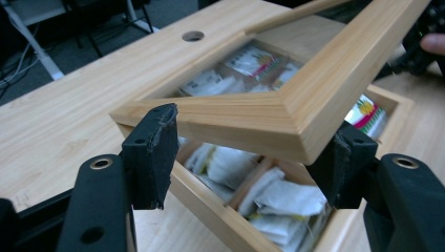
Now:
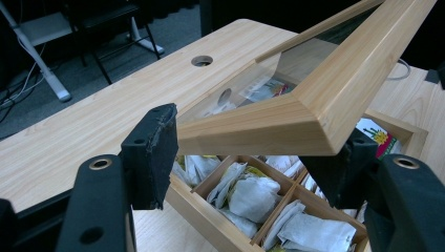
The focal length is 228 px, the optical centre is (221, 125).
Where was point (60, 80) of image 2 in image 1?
[55, 61]
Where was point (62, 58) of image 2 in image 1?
[57, 39]
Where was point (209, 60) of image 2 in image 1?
[200, 36]
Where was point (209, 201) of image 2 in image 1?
[187, 167]
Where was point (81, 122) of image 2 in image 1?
[67, 96]
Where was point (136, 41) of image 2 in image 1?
[132, 22]
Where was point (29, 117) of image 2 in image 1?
hidden
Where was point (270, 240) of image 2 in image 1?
[246, 206]
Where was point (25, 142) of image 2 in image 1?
[10, 114]
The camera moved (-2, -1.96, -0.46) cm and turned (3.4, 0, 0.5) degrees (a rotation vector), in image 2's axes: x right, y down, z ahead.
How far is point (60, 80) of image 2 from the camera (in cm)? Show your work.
In image 1: (55, 61)
Lens distortion: small
Corrected for the turn = (55, 61) rotated by (-3.4, 0, -0.5) degrees = (57, 77)
Shift in x = 57 − 60 = -3 px, too small to triangulate
Estimated depth ≈ 163.9 cm
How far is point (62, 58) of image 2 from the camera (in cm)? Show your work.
In image 1: (57, 39)
Lens distortion: small
Corrected for the turn = (57, 39) rotated by (-3.4, 0, -0.5) degrees = (60, 56)
Shift in x = 60 − 62 = -2 px, too small to triangulate
Estimated depth ≈ 181.9 cm
